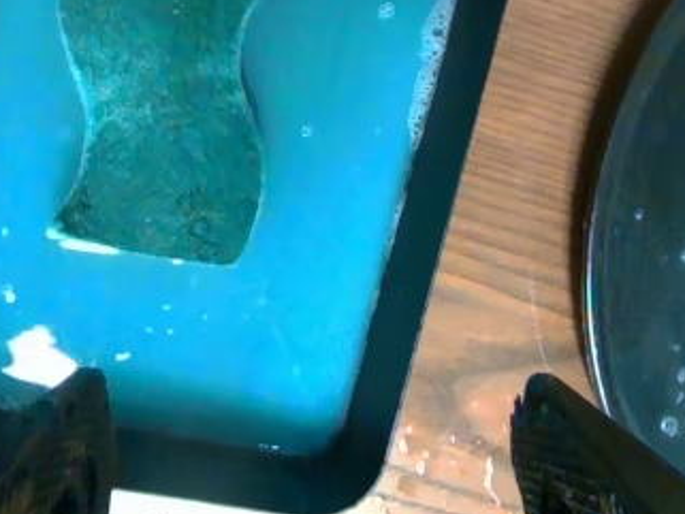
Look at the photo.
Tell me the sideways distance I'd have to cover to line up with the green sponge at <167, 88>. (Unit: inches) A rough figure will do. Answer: With respect to the gripper tips, the lateral displacement of the green sponge at <167, 88> is 2 inches to the left.
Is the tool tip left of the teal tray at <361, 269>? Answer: Yes
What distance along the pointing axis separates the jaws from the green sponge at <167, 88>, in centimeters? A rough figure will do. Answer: The remaining forward travel before the fingers are even with the green sponge at <167, 88> is 16 centimeters.
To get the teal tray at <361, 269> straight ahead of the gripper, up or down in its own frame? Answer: In the end effector's frame, the vertical direction toward the teal tray at <361, 269> is down.
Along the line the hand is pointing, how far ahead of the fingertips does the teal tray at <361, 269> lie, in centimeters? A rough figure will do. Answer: The remaining forward travel before the fingers are even with the teal tray at <361, 269> is 16 centimeters.
